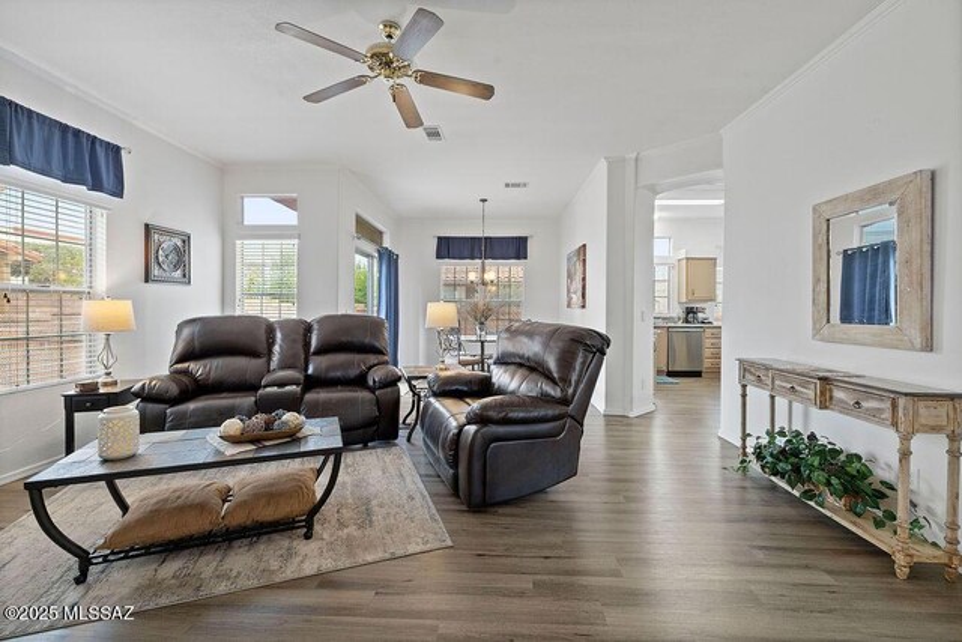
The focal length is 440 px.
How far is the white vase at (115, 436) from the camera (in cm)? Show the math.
Edges: (118, 406), (118, 460)
Actual span ≈ 24.7 cm
Span in the image = 460 - 406 = 54 px
Distance = focal length * actual span / span in the image = 440 * 24.7 / 54 = 201.3 cm
